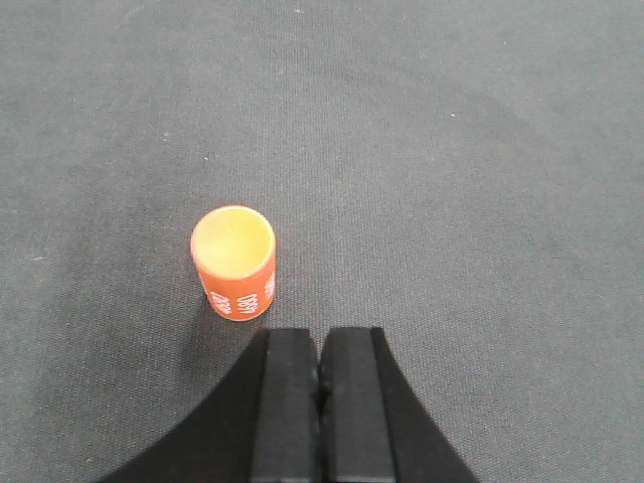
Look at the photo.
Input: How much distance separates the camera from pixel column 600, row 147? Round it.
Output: 16 in.
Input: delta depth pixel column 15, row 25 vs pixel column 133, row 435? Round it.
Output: 6 in.
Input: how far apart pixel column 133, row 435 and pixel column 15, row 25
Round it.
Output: 14 in.
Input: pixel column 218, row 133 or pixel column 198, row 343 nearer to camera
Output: Pixel column 198, row 343.
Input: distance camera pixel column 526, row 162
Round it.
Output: 16 in.
